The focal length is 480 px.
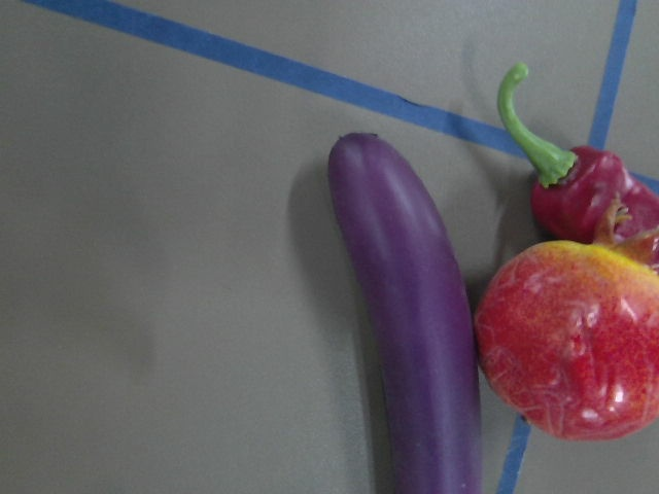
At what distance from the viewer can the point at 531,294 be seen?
18.0 centimetres

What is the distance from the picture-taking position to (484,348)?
0.624 ft

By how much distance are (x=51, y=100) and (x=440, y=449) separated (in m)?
0.206

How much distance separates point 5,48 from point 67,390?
0.135 meters

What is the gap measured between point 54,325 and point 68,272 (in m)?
0.022

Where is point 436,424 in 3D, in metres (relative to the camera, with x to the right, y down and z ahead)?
(0.043, 0.071, 0.192)

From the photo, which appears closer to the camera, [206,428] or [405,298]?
[405,298]

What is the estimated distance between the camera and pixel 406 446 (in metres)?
0.196

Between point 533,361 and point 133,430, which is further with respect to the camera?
point 133,430

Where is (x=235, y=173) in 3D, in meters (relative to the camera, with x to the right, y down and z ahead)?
(-0.039, -0.032, 0.200)

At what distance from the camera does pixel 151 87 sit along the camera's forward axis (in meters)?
0.191

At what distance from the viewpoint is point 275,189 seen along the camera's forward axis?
0.671 feet

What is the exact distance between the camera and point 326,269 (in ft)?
0.698

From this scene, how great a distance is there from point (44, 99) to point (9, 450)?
141 millimetres

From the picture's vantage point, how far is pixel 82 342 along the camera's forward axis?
0.194 meters

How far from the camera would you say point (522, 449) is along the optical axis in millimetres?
244

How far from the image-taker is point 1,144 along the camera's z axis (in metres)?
0.181

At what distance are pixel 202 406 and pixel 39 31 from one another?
163 millimetres

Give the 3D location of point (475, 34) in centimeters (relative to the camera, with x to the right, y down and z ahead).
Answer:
(6.6, -9.8, 21.8)

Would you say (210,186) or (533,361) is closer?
(533,361)

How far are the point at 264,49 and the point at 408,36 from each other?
64 mm
